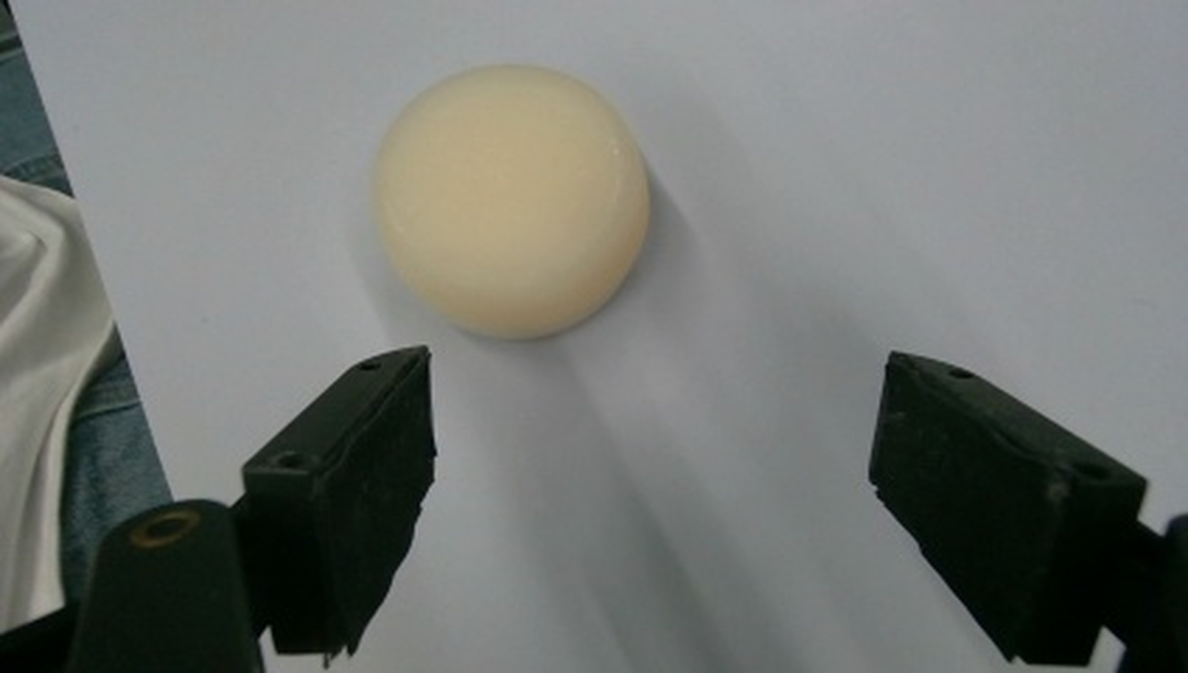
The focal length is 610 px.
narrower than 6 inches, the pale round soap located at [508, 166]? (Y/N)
Y.

